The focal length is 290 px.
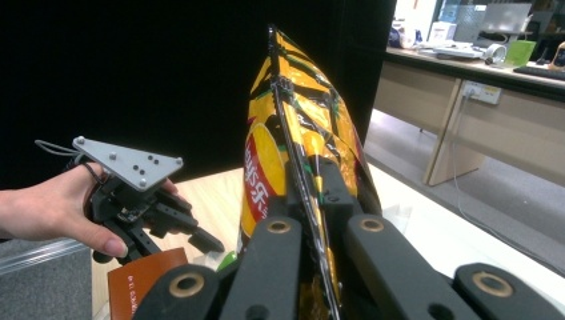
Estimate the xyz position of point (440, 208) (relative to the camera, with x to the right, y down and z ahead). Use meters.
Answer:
(0.311, 0.096, 0.566)

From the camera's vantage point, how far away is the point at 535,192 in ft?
6.05

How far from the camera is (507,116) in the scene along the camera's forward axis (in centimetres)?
140.2

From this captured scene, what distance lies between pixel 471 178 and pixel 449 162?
334mm

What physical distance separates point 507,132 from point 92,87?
5.872ft

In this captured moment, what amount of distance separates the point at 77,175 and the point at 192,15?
35.67 inches

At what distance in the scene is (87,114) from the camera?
94.8cm

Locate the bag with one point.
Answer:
(293, 148)

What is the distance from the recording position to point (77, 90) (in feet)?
2.97

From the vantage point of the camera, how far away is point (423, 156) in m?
2.21

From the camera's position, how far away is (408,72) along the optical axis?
5.907ft

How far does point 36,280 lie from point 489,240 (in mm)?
1478

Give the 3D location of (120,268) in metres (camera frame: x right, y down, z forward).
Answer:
(-0.102, 0.069, 0.182)

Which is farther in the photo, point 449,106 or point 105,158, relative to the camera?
point 449,106

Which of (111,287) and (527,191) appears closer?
(111,287)

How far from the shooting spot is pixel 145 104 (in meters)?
1.04

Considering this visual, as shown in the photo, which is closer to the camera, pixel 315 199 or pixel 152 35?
pixel 315 199

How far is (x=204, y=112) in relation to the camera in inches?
46.40
